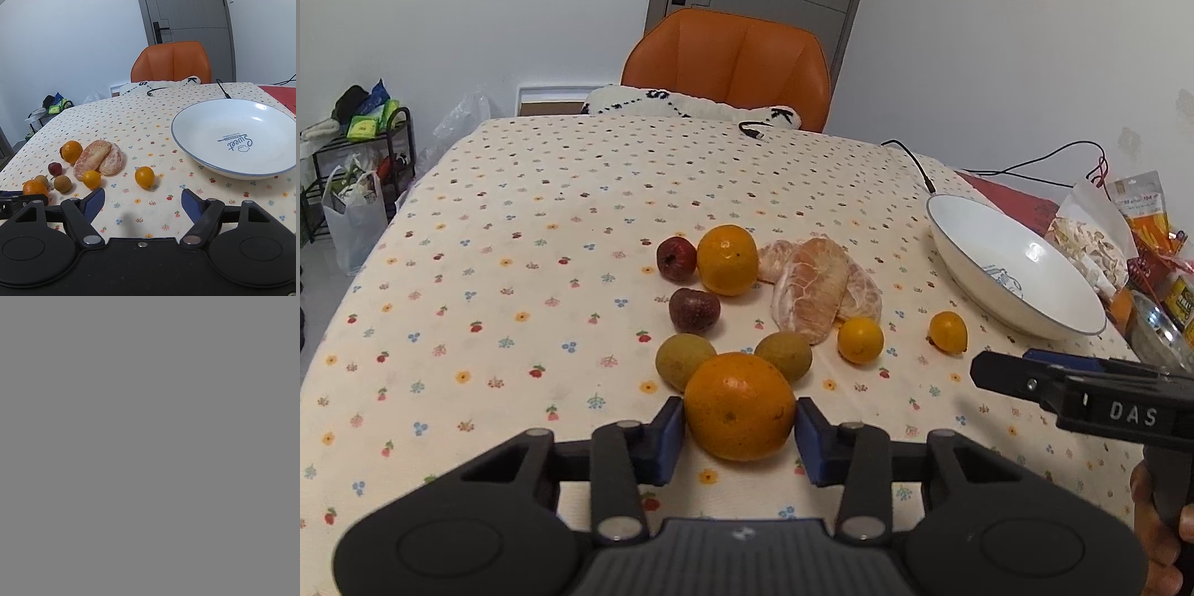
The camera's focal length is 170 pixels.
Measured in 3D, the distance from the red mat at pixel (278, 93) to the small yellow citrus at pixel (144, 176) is 50.7 centimeters.
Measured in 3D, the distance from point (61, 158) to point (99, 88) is 165.4 centimeters.
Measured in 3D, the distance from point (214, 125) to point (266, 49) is 116.6 centimeters.
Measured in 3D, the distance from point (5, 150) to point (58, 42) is 187.3 centimeters.
